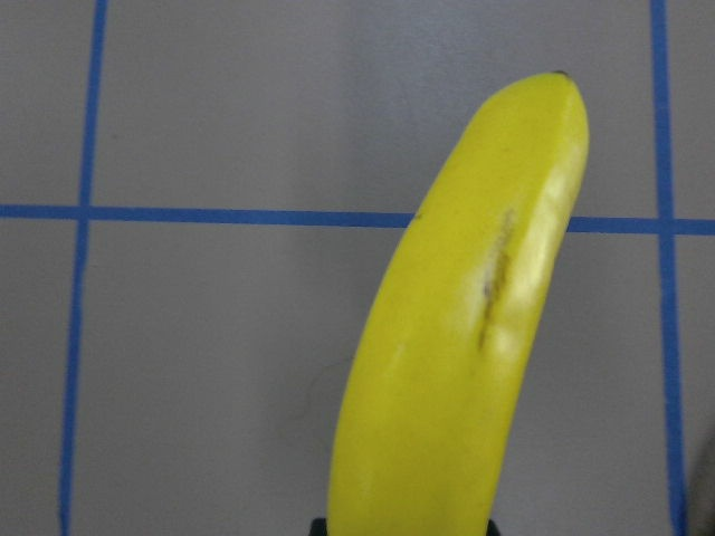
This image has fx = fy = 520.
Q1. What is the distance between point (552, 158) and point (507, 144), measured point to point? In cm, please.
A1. About 1.2 cm, straight-line.

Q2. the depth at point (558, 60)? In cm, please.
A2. It's roughly 34.9 cm from the lens.

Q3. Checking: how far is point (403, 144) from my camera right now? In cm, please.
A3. About 35.8 cm.

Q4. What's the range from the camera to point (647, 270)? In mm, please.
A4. Roughly 330 mm from the viewpoint.

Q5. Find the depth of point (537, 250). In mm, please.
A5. Point (537, 250) sits about 125 mm away.

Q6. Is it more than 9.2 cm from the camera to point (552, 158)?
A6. yes

